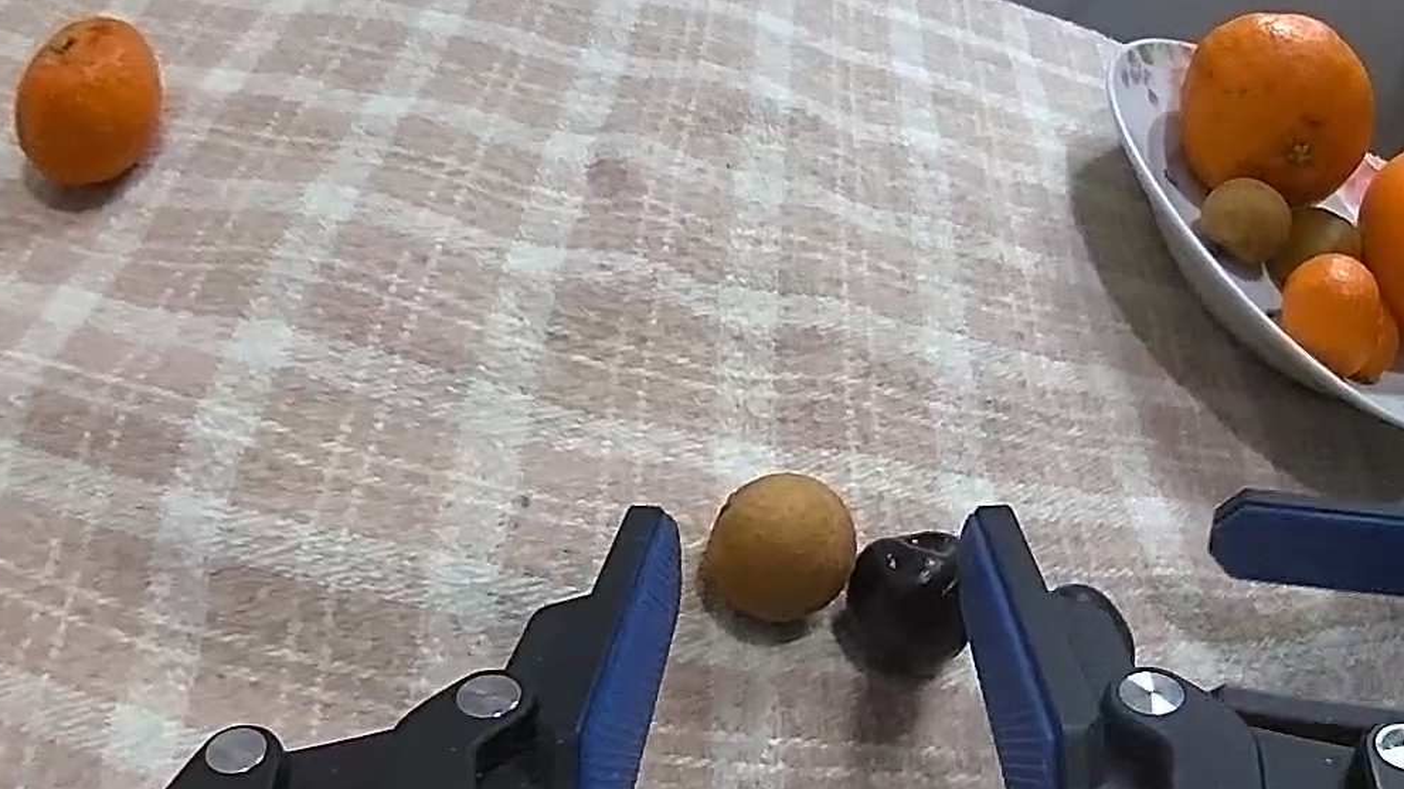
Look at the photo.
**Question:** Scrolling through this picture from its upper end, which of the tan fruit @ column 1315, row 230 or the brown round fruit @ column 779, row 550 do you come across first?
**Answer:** the tan fruit

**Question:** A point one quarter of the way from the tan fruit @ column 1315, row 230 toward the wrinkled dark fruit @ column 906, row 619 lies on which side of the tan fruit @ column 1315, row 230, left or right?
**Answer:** left

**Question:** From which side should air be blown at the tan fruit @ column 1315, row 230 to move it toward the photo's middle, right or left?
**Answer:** right

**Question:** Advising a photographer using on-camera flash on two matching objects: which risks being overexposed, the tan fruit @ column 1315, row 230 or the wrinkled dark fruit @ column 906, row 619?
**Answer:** the wrinkled dark fruit

